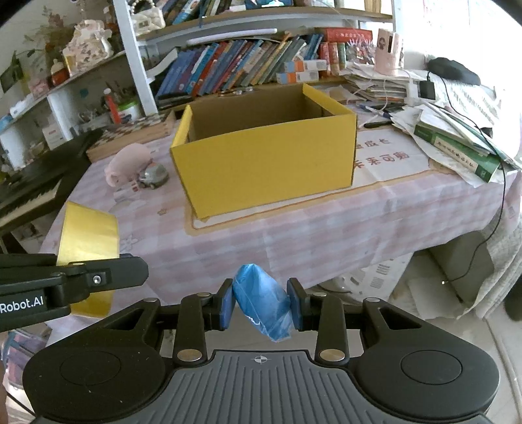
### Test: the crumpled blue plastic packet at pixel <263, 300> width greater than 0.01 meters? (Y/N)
Y

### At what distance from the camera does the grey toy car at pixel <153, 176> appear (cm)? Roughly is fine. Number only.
41

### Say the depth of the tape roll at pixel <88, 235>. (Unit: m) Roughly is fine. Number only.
0.12

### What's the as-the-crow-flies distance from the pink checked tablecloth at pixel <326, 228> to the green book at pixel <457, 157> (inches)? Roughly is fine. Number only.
14

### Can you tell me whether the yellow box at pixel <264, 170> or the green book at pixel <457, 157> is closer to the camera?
yellow box

